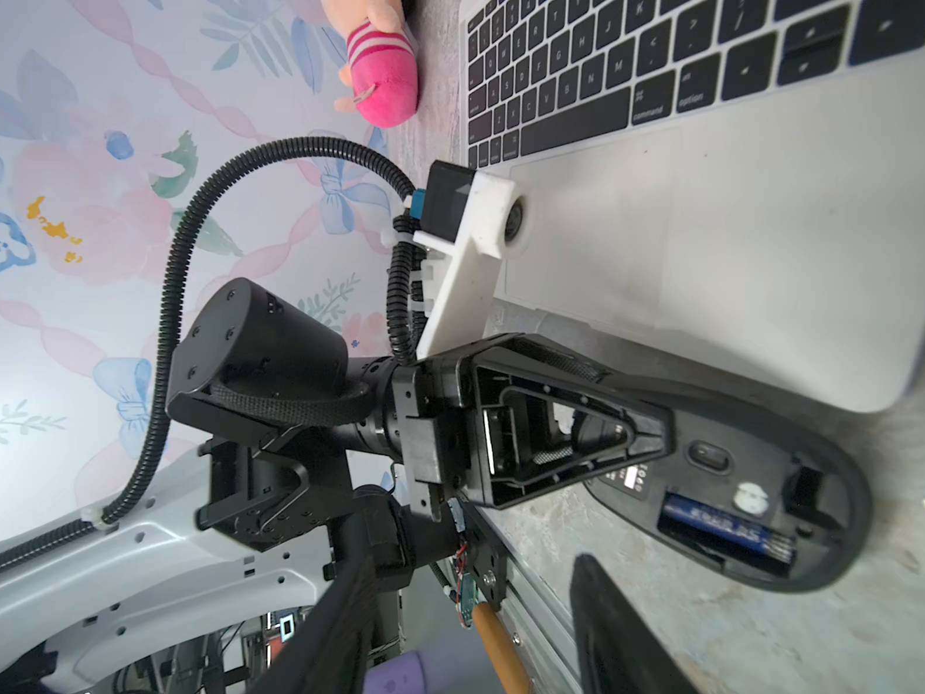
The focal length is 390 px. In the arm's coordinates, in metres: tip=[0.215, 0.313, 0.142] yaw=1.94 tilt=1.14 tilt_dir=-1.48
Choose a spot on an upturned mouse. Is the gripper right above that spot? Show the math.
Upturned mouse: pixel (847, 505)
Spot straight below the gripper: (730, 485)
Error right in the picture: about 0.025 m
Error up in the picture: about 0.002 m
Picture right, in the arm's axes = (cos(yaw), sin(yaw)) = (cos(1.94), sin(1.94)) = (-0.361, 0.933)
Picture up, in the arm's axes = (-sin(yaw), cos(yaw)) = (-0.933, -0.361)
Move = error right * picture right + error up * picture up = 0.025 * (-0.361, 0.933) + 0.002 * (-0.933, -0.361) = (-0.011, 0.023) m
New position = tip + move = (0.215, 0.313) + (-0.011, 0.023) = (0.204, 0.336) m
Length of the move = sqrt((-0.011)^2 + 0.023^2) = 0.025 m
Lined up (within 0.02 m)? 0.025 >= 0.02, so no
